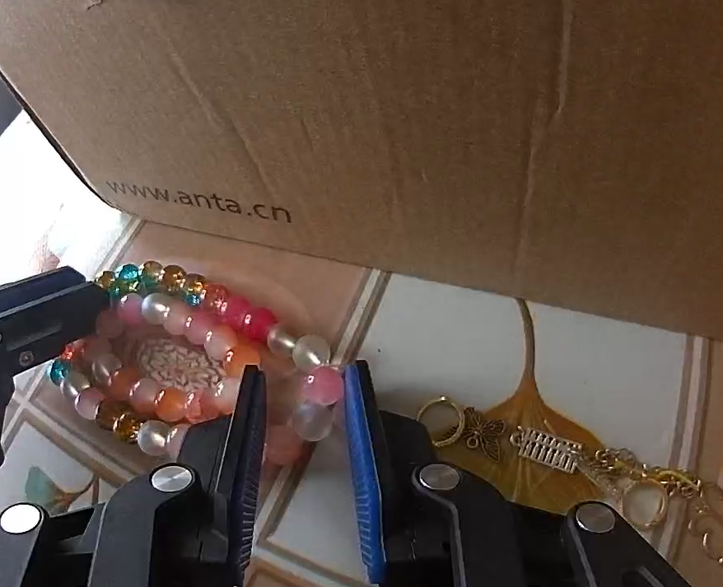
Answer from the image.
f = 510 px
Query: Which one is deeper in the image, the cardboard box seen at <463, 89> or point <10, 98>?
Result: Of point <10, 98> and the cardboard box seen at <463, 89>, the one with the larger depth is point <10, 98>.
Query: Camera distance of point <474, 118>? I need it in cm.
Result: Along the camera's viewing axis, point <474, 118> is 9.9 cm out.
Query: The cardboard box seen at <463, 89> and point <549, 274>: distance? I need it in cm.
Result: The distance from the cardboard box seen at <463, 89> to point <549, 274> is 6.6 cm.
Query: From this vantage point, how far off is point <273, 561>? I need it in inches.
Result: The range from the camera to point <273, 561> is 5.1 in.
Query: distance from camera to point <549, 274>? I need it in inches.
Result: The distance between the lens and point <549, 274> is 5.4 in.
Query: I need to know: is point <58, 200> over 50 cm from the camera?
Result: Nope.
